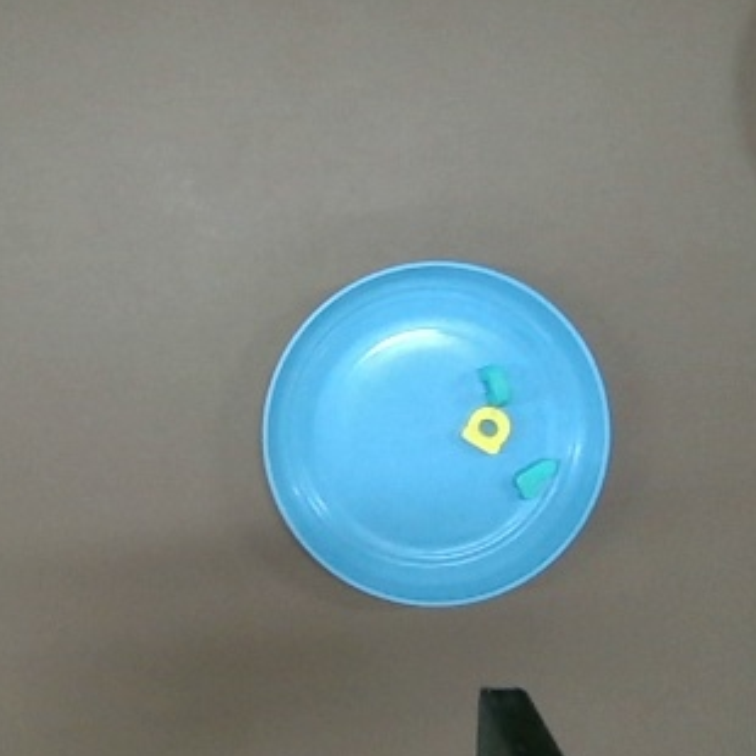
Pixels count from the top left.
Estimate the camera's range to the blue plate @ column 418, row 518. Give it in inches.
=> 21.9
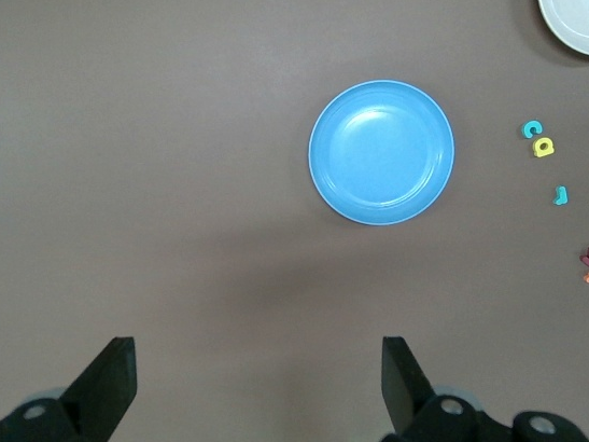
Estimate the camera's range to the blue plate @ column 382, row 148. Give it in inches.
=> 22.9
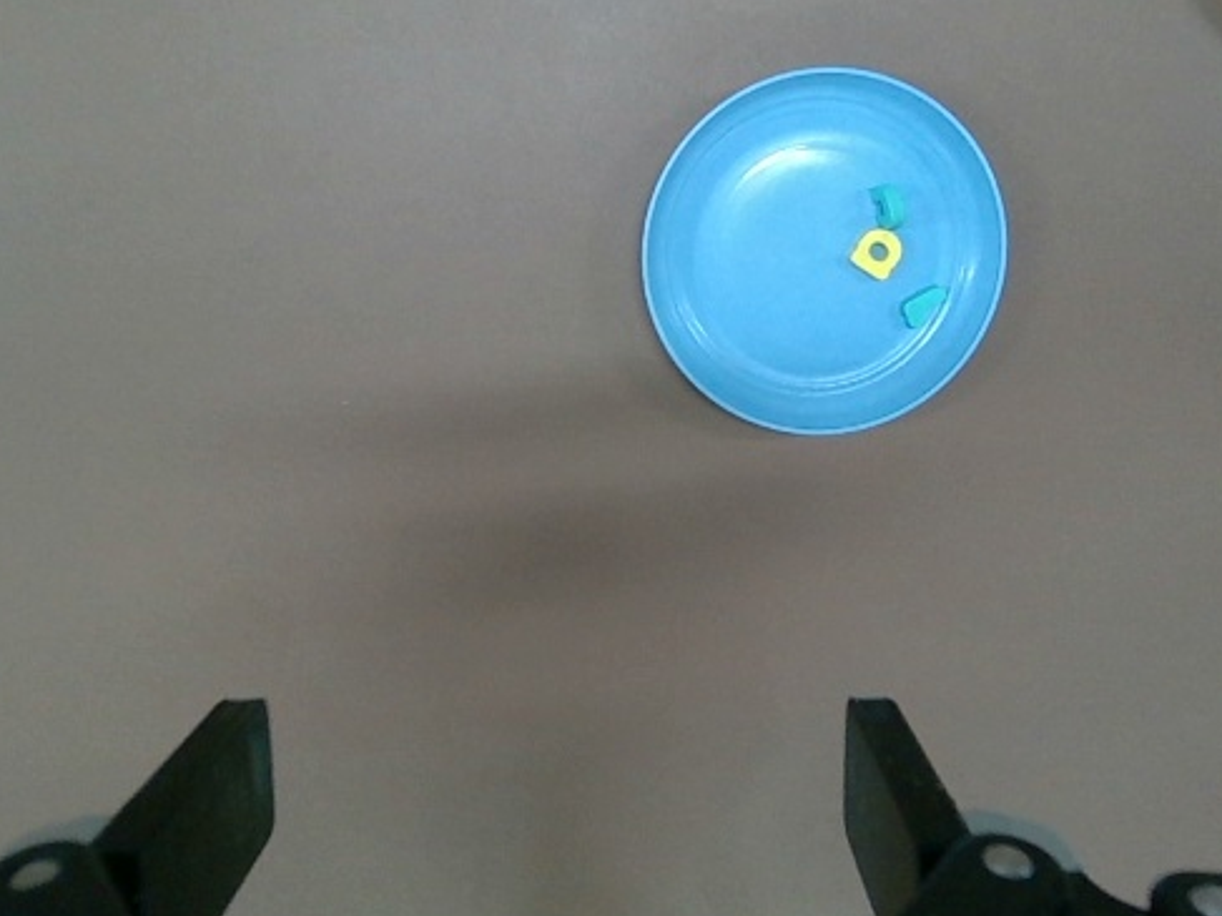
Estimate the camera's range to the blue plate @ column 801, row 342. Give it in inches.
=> 21.5
